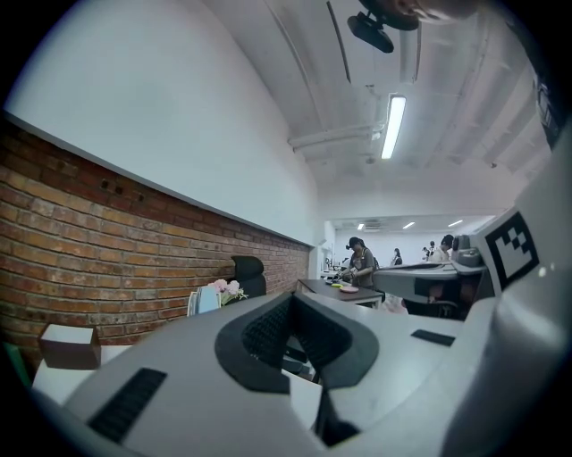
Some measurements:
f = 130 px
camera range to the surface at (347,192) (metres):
3.2
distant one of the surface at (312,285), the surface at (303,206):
surface at (303,206)
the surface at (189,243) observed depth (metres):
0.7
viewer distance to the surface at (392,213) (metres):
2.7
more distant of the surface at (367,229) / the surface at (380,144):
surface at (367,229)
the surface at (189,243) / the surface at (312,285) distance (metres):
1.7
